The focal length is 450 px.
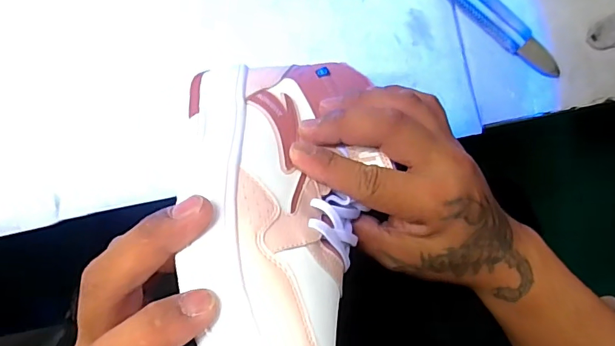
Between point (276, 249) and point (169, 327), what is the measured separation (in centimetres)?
5.5

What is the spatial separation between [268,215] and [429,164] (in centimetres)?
9.7

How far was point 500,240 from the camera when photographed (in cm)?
26.6

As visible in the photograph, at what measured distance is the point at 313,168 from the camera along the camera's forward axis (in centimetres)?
24.9

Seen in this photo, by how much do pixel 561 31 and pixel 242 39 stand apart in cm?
27.3

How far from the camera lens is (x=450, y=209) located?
0.238 metres

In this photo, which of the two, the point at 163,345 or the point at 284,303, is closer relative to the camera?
the point at 163,345

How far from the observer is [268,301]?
7.44 inches

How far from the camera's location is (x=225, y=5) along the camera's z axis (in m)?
0.381

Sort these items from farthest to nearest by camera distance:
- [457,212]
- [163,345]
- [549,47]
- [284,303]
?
[549,47] → [457,212] → [284,303] → [163,345]

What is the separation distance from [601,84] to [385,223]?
254mm

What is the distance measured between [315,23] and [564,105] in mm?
229

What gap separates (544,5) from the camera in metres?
0.375

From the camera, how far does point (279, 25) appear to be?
381mm

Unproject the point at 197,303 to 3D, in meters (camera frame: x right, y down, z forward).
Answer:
(-0.042, 0.051, 0.179)

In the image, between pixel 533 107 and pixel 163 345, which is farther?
pixel 533 107

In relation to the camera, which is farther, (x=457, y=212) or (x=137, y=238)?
(x=457, y=212)

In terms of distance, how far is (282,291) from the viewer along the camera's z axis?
193 millimetres

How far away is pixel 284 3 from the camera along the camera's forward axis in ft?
1.252

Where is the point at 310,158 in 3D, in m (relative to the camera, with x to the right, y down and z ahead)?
(0.002, -0.008, 0.249)

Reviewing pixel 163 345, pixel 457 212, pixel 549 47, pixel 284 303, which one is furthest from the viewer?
pixel 549 47

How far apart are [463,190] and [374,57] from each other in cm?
17.6

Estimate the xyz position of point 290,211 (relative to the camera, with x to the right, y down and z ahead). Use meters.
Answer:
(-0.008, 0.020, 0.227)
